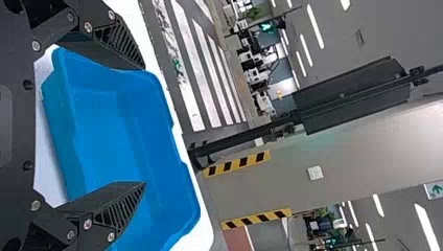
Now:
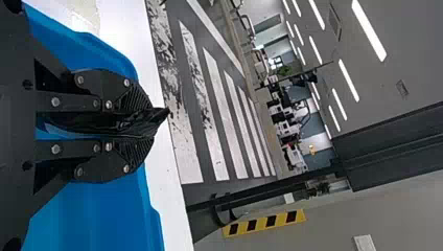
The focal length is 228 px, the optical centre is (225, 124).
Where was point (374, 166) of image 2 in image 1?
[323, 115]
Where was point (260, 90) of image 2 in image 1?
[230, 37]
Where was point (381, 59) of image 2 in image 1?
[345, 7]
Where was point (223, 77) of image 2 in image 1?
[192, 27]
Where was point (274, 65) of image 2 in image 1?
[243, 7]
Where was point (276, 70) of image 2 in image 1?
[245, 13]
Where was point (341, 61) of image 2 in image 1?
[309, 6]
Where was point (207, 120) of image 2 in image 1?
[180, 75]
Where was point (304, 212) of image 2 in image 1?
[269, 153]
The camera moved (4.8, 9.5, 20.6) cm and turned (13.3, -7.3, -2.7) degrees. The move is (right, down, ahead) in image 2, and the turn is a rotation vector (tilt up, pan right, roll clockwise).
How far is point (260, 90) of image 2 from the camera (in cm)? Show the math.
Same point in image 1: (230, 37)
Lens distortion: small
Without the rotation = (230, 37) rotated by (-13.3, 7.3, 2.7) degrees = (261, 94)
Disparity in y = 94 − 90 = 4 px, too small to triangulate
Depth ≈ 710.2 cm
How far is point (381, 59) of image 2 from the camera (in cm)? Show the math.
Same point in image 1: (345, 7)
Lens distortion: small
Without the rotation = (345, 7) rotated by (-13.3, 7.3, 2.7) degrees = (377, 68)
Disparity in y = 68 − 59 = 9 px, too small to triangulate
Depth ≈ 383.7 cm
